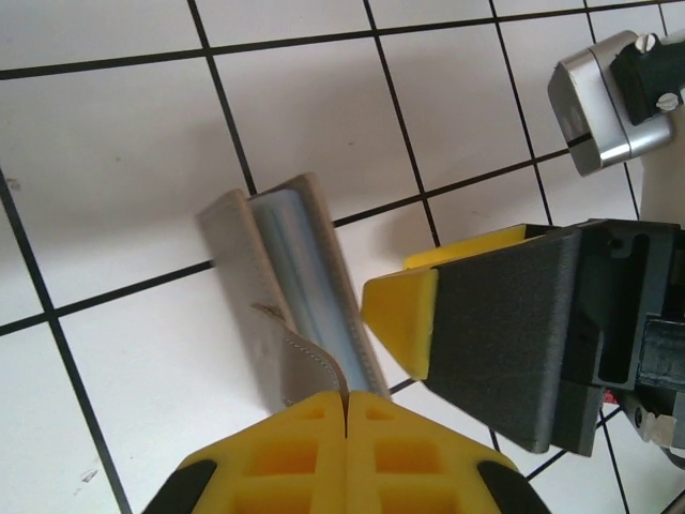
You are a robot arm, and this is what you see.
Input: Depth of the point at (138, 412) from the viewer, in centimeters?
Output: 18.8
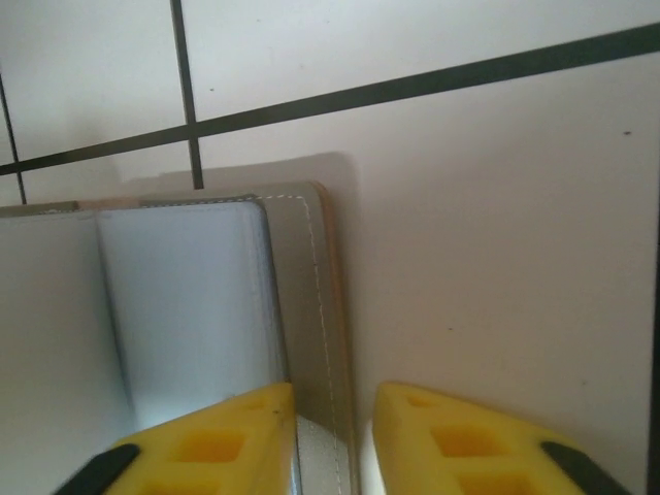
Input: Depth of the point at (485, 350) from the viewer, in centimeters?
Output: 7.7
